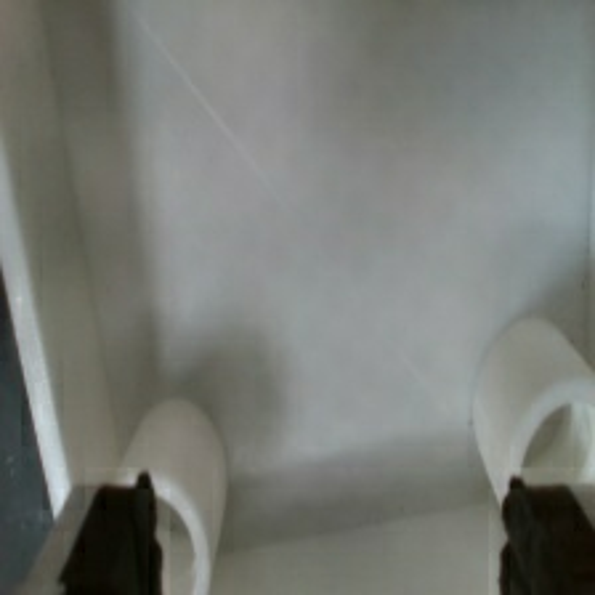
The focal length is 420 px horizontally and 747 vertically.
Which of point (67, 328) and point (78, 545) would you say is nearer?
point (78, 545)

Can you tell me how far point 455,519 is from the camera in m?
0.14

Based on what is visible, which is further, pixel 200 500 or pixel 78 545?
pixel 200 500

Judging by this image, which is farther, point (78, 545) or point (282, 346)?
point (282, 346)

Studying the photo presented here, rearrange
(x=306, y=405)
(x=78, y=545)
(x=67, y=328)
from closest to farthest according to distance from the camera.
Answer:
1. (x=78, y=545)
2. (x=67, y=328)
3. (x=306, y=405)

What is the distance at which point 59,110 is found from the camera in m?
0.12

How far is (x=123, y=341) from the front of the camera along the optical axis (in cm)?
13.3

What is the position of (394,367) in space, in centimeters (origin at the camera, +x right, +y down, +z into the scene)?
(3.0, 1.4, 13.4)

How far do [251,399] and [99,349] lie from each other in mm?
48

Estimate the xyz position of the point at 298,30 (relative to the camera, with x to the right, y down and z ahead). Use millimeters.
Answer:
(-1, -41, 118)

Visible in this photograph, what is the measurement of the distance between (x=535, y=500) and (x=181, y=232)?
0.326ft

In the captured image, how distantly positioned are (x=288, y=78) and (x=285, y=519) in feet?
0.27

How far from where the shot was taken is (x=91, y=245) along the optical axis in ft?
0.42

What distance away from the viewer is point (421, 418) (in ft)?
0.45

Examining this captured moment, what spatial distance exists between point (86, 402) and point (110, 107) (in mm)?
49

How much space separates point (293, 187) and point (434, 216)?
42 mm

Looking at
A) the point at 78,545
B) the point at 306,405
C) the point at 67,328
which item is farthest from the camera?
the point at 306,405

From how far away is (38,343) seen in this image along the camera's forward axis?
10.5cm

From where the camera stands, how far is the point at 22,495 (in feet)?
0.49

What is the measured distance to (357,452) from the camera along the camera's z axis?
0.14 metres

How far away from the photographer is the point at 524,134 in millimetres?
121

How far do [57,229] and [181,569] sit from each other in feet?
0.22

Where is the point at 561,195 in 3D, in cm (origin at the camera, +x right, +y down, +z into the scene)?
(7.6, -1.6, 12.4)
